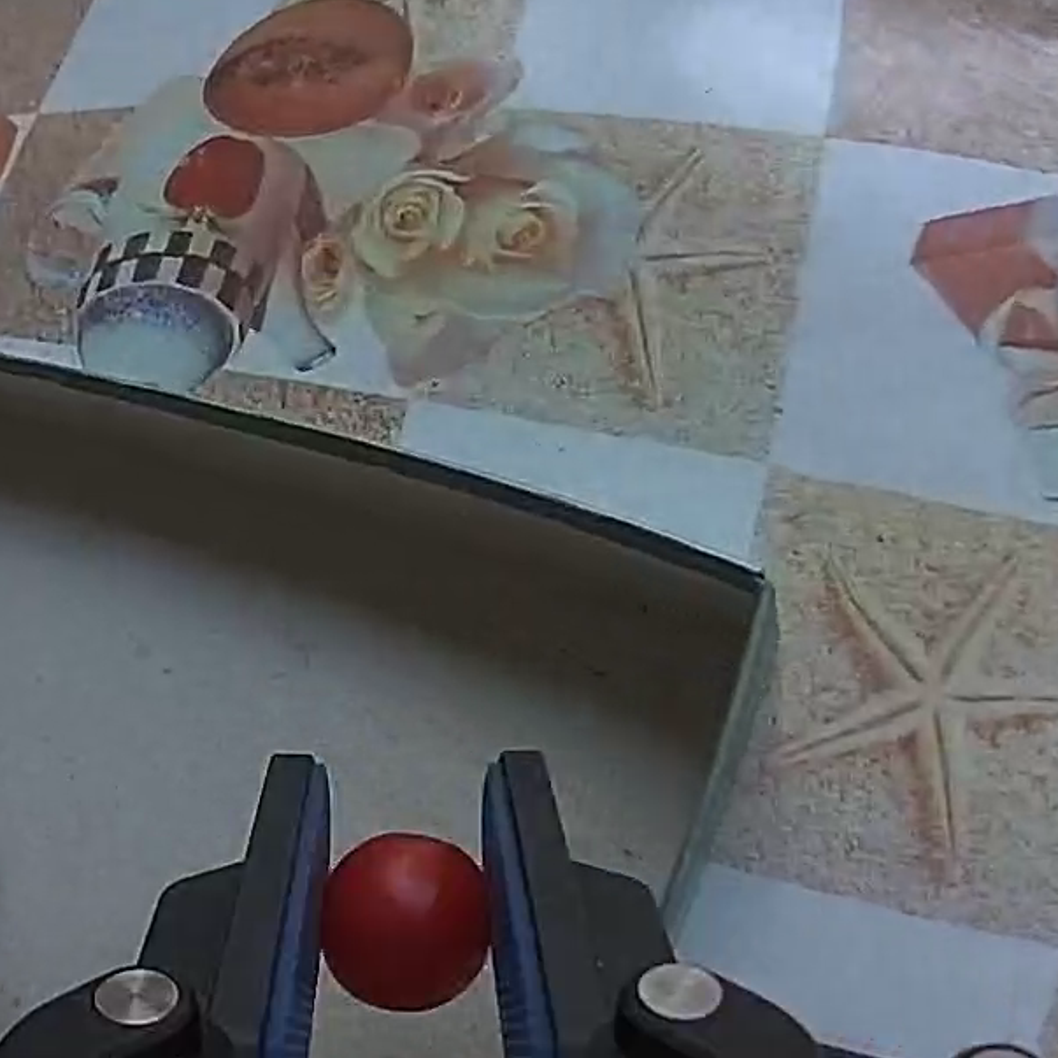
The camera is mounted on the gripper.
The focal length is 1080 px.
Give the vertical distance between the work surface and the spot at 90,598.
About 0.0 cm

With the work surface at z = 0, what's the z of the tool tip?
About 4.5 cm

